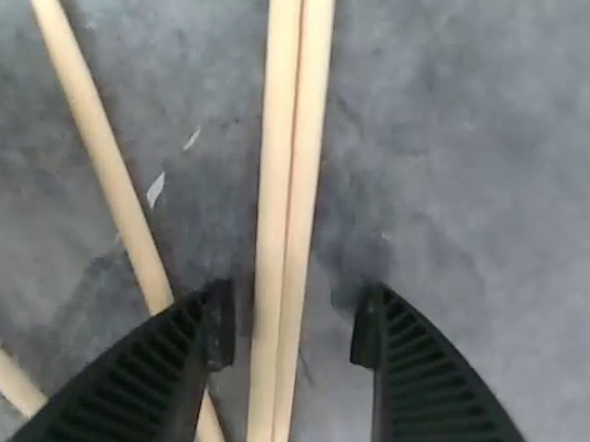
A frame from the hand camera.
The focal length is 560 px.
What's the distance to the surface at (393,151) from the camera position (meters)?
Approx. 0.113 m.
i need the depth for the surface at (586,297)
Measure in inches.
Approx. 5.0 in.
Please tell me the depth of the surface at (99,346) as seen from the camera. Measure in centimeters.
Approx. 12.8 cm.
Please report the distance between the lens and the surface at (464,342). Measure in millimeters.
Approx. 130 mm.
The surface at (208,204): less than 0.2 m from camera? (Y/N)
Y.
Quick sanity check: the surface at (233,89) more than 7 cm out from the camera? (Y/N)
Y.
